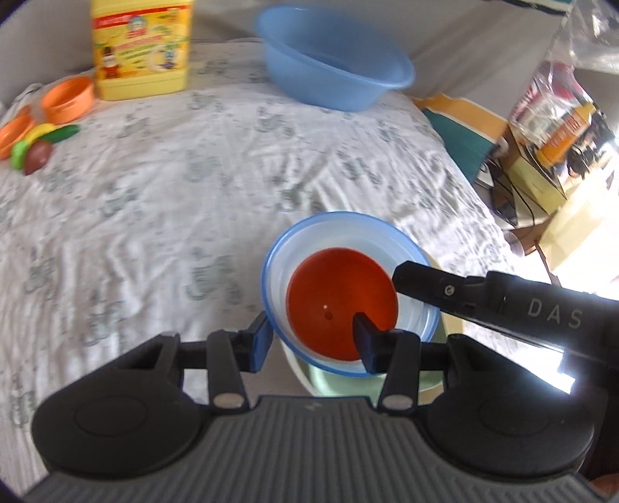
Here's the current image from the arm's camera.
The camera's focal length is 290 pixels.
1. In three-dimensional space, how far apart are the translucent blue-rimmed bowl @ (382, 247) and the orange bowl @ (341, 302)? Report lengths in centimeters. A rough figure will do. Spell it out.
four centimetres
2. In three-dimensional space, how far apart are the cat-print cloth @ (193, 174) and the spot at pixel (220, 37)? Report lengths in centimeters. A rough figure will do. Spell it out.
thirty-four centimetres
3. In three-dimensional space, how far apart are the spot at pixel (265, 472) and the spot at pixel (469, 351)? Report lengths in centimeters. A rough figure will do. Spell it out.
seven centimetres
4. In three-dimensional space, how far apart are the spot at pixel (509, 177) and the spot at pixel (367, 266)? Report lengths in centimeters. A rough figure will do. Spell it out.
sixty-six centimetres
